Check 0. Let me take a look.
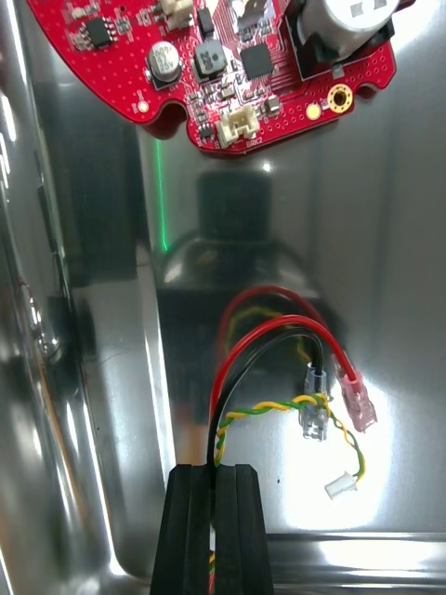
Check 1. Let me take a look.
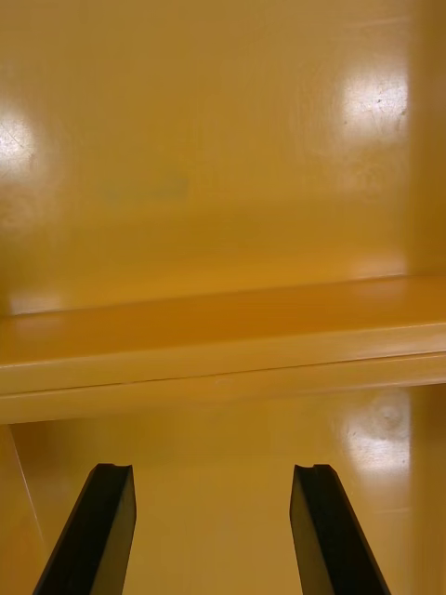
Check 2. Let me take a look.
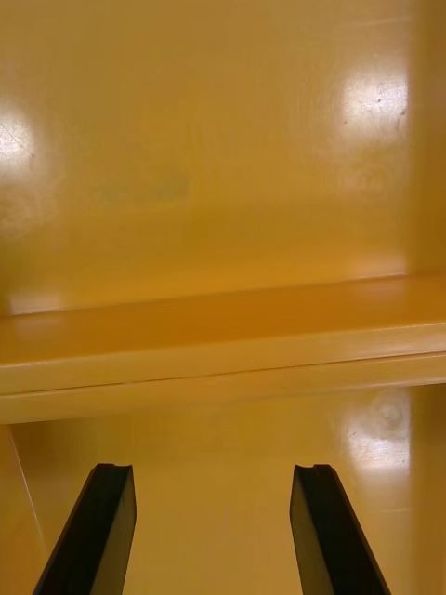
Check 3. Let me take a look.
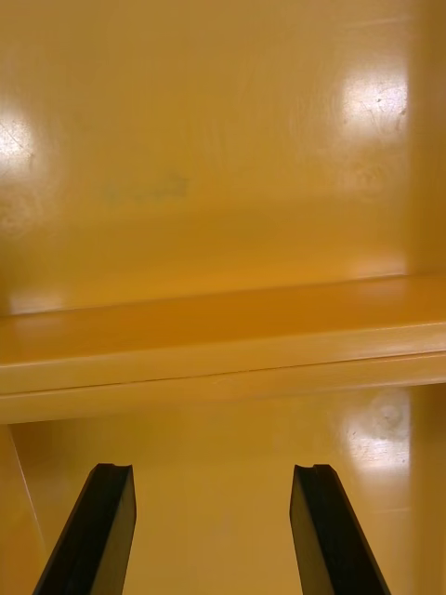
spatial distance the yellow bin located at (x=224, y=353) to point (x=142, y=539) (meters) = 0.202
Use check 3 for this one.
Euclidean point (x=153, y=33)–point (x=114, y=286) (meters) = 0.138
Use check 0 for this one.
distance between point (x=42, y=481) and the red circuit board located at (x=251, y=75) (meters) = 0.129
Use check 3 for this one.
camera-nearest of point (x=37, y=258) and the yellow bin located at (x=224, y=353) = yellow bin located at (x=224, y=353)
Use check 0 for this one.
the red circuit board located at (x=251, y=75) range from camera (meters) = 0.081
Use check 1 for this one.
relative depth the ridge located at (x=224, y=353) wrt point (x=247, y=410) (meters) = -0.081
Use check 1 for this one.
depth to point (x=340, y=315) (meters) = 0.179
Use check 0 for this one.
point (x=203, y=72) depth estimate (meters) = 0.078
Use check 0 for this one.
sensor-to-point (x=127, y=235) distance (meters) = 0.107
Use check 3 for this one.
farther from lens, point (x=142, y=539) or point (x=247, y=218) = point (x=142, y=539)
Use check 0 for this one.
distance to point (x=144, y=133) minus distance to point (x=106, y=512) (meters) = -0.037
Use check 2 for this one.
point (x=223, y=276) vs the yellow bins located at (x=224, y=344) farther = point (x=223, y=276)
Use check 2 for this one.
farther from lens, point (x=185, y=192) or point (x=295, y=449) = point (x=295, y=449)
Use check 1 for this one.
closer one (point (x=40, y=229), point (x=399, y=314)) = point (x=399, y=314)
